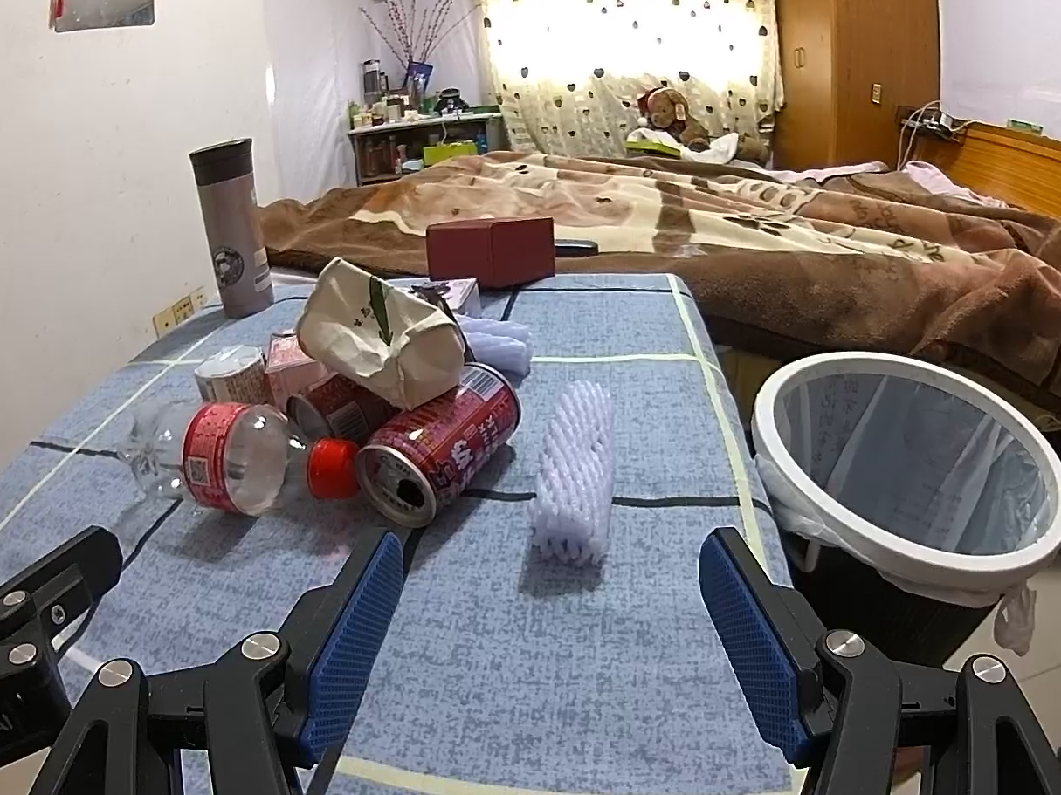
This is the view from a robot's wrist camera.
**Between the red peeled lid at (332, 456) and the white bin at (895, 460), which is further from where the shot was taken?**
the white bin

**Work out how long the dark red box at (497, 251) is.**
131 mm

**To grasp the dark red box at (497, 251), what opening width is needed?**
66 mm

**Along the viewing direction, how far away is the dark red box at (497, 251)?**
496 mm

**how far is the red peeled lid at (332, 456) from the white bin at (895, 460) in real life**
421 mm

